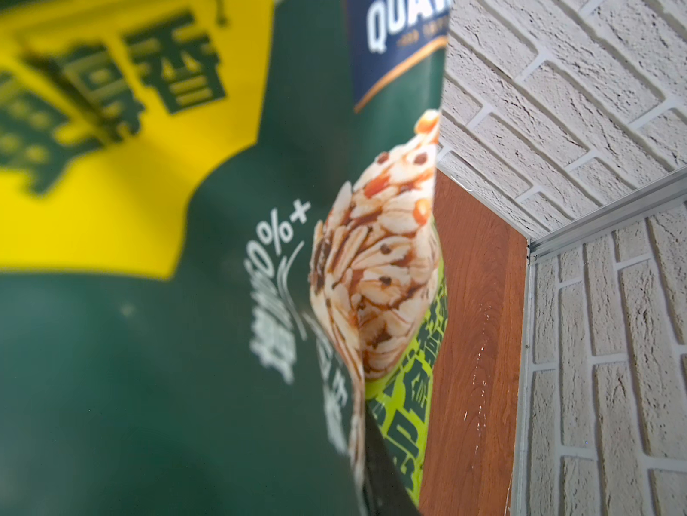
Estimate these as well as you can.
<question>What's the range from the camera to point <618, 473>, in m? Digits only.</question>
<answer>0.32</answer>
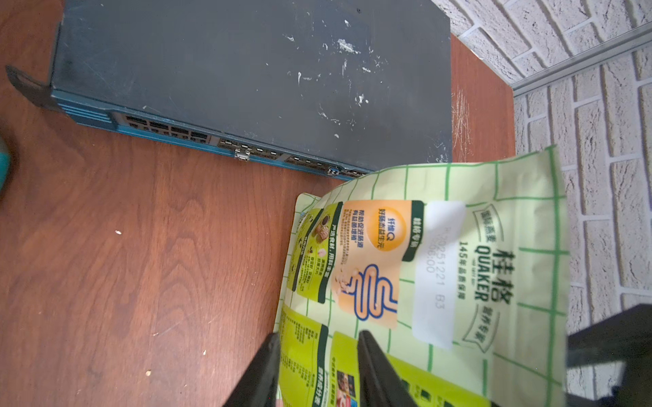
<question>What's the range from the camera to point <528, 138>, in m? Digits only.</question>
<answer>0.62</answer>
